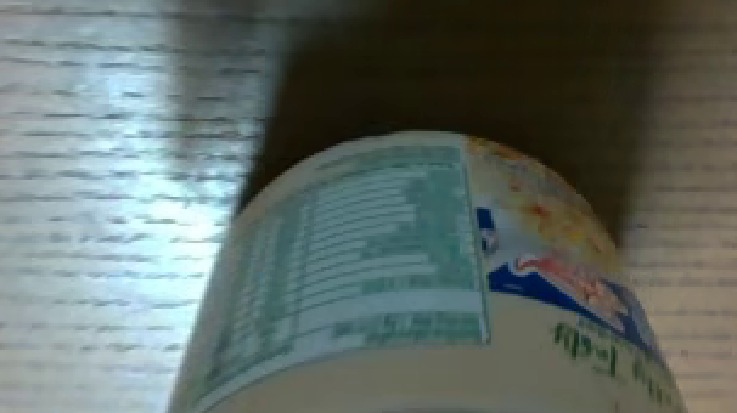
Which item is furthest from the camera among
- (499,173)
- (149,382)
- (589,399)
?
(149,382)

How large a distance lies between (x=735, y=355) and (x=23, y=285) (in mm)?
127

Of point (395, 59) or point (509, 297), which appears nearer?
point (509, 297)

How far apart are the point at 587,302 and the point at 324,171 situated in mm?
42

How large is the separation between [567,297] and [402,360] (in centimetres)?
2.2

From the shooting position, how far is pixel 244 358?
0.273 ft

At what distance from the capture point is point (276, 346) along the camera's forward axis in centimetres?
8.2

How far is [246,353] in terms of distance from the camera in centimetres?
8.4

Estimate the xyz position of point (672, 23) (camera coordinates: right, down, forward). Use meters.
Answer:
(0.043, -0.026, 0.110)

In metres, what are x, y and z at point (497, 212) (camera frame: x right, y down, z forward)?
(0.016, 0.001, 0.095)

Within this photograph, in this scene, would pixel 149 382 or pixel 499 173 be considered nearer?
pixel 499 173

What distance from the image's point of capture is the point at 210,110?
119mm

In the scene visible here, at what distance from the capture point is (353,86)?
11.6 centimetres

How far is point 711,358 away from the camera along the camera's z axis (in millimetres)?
142

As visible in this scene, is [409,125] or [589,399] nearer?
[589,399]

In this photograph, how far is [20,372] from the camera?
0.481 feet

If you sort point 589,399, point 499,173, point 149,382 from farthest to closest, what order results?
point 149,382, point 499,173, point 589,399

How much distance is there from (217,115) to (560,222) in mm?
53

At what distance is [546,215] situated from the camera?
0.327 ft

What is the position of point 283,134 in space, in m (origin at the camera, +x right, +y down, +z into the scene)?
(-0.013, -0.011, 0.120)

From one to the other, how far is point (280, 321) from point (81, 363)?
7.6 cm

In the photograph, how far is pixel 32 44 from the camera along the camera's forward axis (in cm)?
11.4
